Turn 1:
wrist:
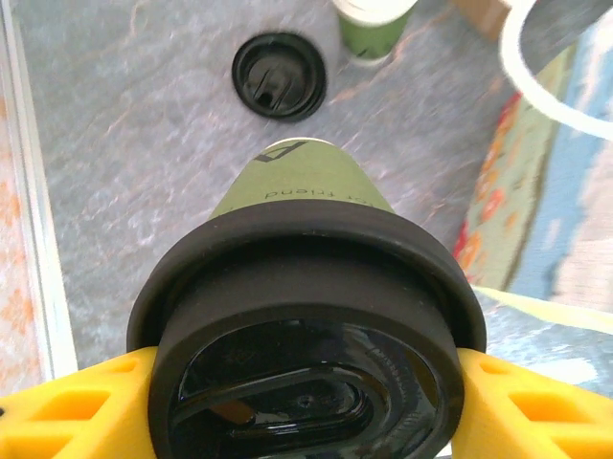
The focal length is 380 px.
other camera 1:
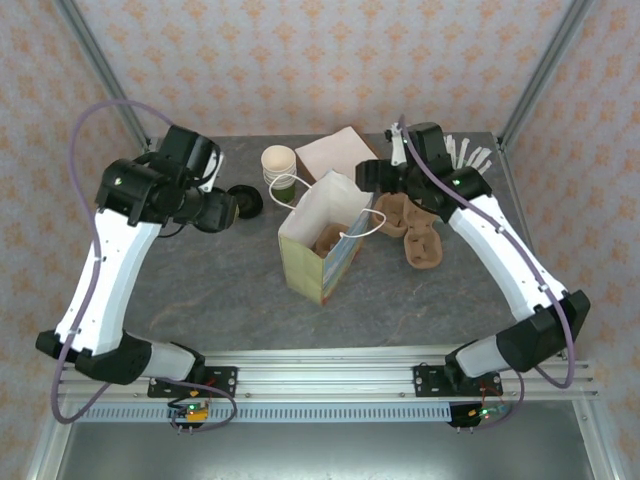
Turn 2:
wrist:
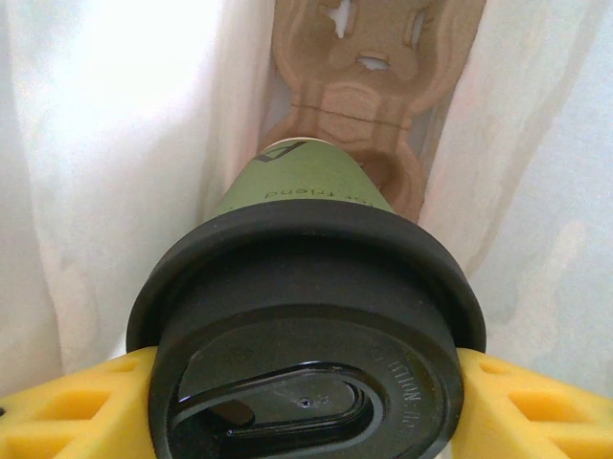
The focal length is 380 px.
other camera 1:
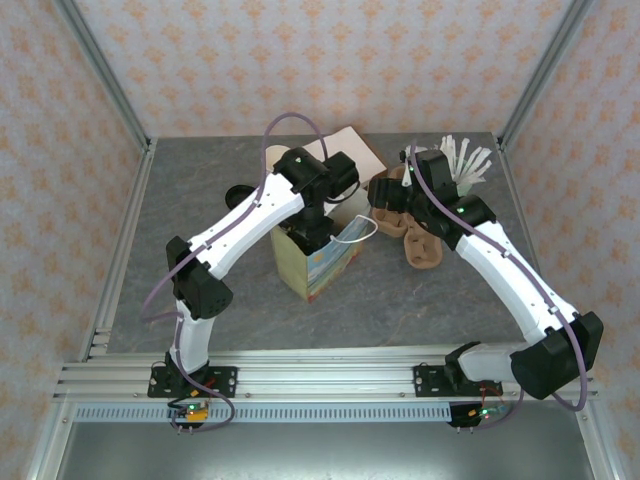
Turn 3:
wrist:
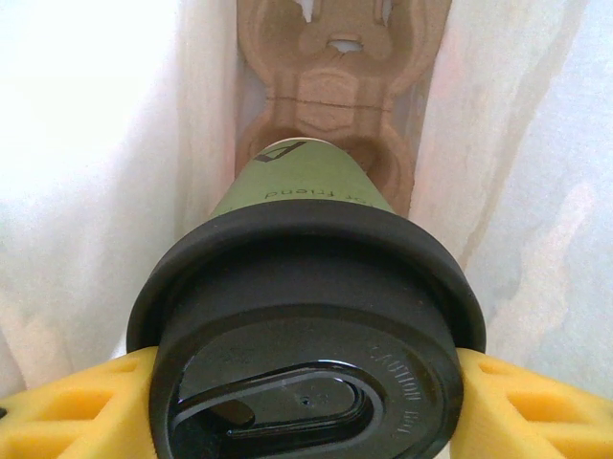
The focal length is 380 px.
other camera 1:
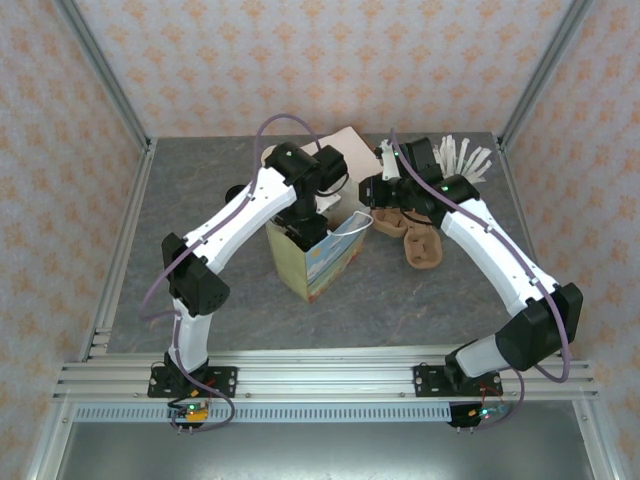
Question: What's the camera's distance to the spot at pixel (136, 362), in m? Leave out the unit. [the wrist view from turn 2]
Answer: 0.082

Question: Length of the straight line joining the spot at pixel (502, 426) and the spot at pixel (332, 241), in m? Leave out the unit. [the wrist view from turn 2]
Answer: 0.044

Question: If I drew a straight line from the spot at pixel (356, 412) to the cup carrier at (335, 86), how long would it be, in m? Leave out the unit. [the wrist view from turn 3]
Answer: 0.177

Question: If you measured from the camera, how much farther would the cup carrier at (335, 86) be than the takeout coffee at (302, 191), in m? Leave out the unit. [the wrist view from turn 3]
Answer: 0.121

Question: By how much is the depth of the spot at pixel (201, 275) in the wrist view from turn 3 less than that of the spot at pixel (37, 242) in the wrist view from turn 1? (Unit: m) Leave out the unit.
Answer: 0.402

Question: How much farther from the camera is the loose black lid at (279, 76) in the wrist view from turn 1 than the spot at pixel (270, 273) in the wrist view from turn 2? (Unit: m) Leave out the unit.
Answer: 0.321

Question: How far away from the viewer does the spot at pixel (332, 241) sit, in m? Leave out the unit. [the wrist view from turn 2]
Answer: 0.075

